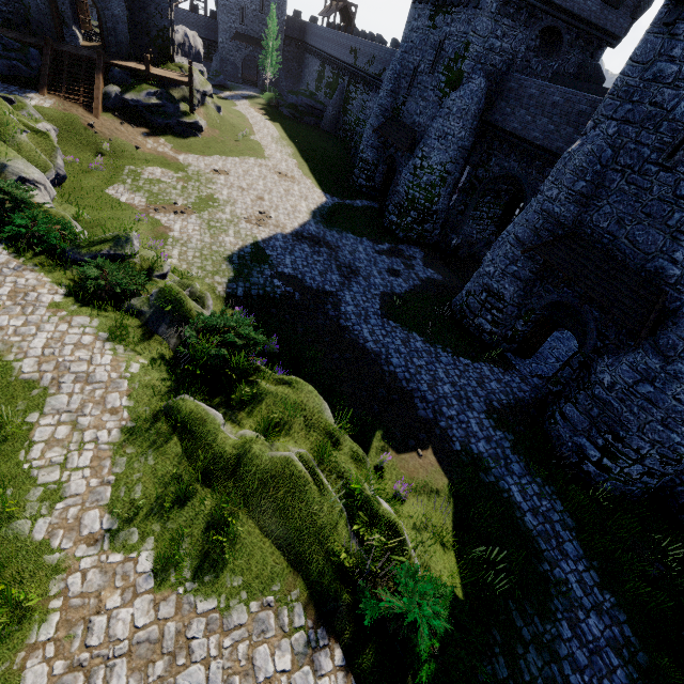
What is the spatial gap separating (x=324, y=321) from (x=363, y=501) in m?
9.80

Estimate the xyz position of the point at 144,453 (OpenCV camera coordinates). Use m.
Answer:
(-4.28, 2.42, 7.43)

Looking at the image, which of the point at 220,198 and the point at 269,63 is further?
the point at 269,63

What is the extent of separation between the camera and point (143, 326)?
1039 centimetres

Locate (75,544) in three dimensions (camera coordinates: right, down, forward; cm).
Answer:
(-469, 356, 602)

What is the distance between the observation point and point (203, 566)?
6254mm

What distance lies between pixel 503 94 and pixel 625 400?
19.6 m

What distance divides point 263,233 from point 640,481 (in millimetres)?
20921

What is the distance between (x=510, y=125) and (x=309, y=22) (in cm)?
5355

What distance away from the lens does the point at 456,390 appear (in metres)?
15.0

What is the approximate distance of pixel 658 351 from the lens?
11.6 meters

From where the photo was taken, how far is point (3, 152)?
42.9 feet

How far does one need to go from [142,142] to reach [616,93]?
27.9 m

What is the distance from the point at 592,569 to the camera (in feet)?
35.2

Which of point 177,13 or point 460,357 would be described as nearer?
point 460,357

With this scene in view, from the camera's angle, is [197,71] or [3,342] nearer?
[3,342]

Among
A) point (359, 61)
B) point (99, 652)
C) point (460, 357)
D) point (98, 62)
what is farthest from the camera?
point (359, 61)

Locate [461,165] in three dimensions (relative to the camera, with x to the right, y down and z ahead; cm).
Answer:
(836, -1240, 2398)

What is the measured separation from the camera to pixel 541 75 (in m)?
22.7

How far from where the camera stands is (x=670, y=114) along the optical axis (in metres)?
11.6

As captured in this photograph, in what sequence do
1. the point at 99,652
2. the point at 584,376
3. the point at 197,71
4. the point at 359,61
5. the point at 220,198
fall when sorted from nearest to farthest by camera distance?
the point at 99,652 < the point at 584,376 < the point at 220,198 < the point at 197,71 < the point at 359,61

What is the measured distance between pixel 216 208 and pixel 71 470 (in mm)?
18067

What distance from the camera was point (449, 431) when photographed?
13.3 m
